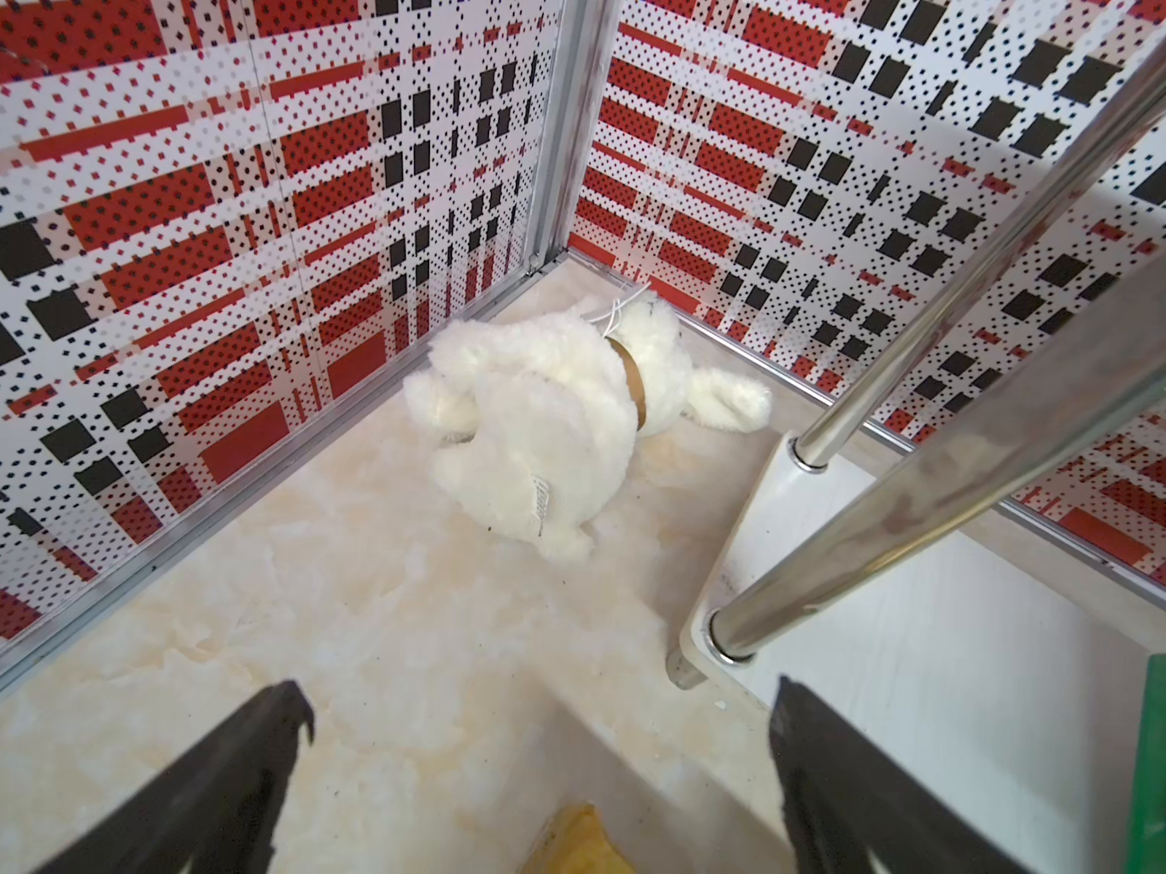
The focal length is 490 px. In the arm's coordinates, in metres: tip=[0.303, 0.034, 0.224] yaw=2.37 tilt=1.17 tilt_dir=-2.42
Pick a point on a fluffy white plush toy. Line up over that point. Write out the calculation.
Fluffy white plush toy: pixel (538, 395)
Spot straight below the gripper: (452, 807)
Error right in the picture ≈ 0.026 m
Error up in the picture ≈ 0.176 m
Picture right, in the arm's axes = (cos(yaw), sin(yaw)) = (cos(2.37), sin(2.37)) = (-0.717, 0.697)
Picture up, in the arm's axes = (-sin(yaw), cos(yaw)) = (-0.697, -0.717)
Move = error right × picture right + error up × picture up = 0.026 × (-0.717, 0.697) + 0.176 × (-0.697, -0.717) = (-0.141, -0.108) m
New position = tip + move = (0.303, 0.034) + (-0.141, -0.108) = (0.162, -0.074) m
Length of the move = √((-0.141)² + (-0.108)²) = 0.178 m
Lined up before moving (within 0.02 m)? 0.178 ≥ 0.02, so no
